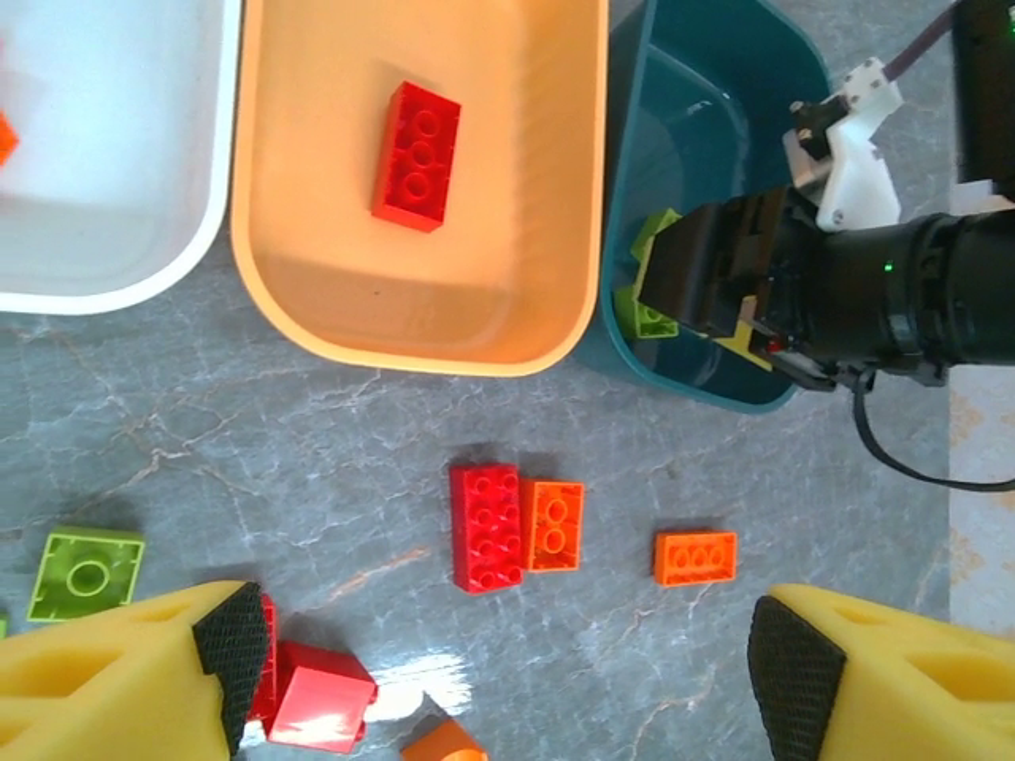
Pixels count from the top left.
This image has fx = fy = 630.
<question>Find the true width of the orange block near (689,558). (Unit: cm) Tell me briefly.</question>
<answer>About 3.2 cm.</answer>
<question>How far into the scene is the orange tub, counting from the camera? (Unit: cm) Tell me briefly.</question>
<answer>Around 34.2 cm.</answer>
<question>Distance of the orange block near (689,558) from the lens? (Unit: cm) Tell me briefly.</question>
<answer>Depth: 40.0 cm.</answer>
